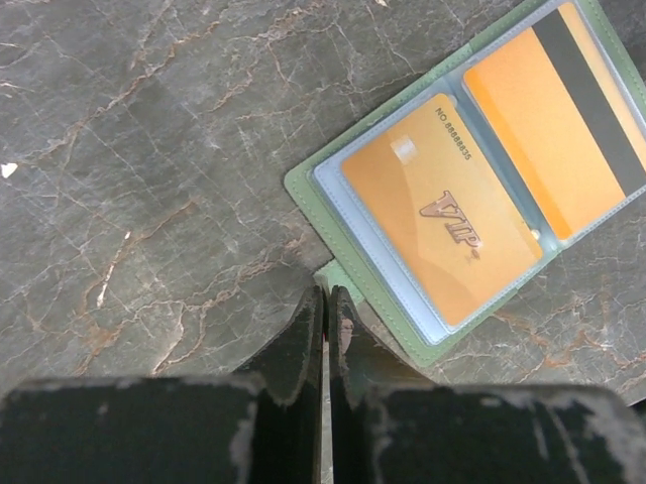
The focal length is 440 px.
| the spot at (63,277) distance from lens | 174mm |
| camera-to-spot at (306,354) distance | 89mm |
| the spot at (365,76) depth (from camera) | 184mm |
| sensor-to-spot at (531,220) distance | 189mm |
